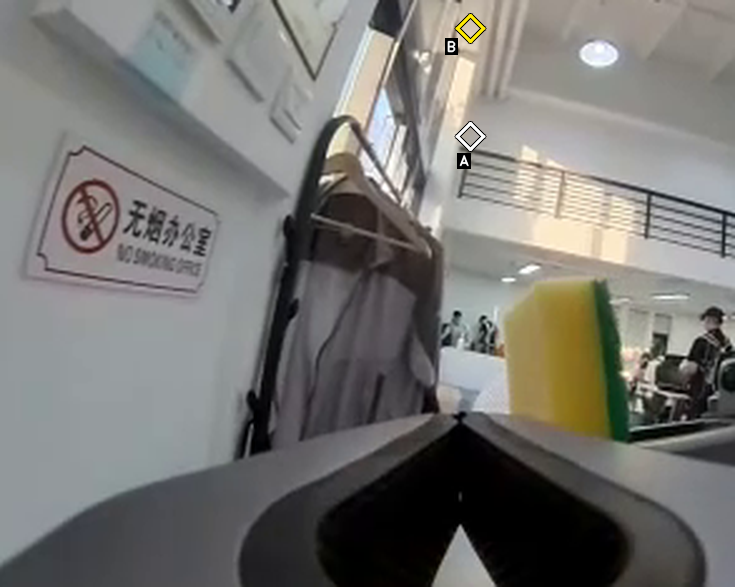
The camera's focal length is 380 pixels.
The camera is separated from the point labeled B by 355 centimetres.
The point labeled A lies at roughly 460 centimetres from the camera.
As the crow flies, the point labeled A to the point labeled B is 143 centimetres.
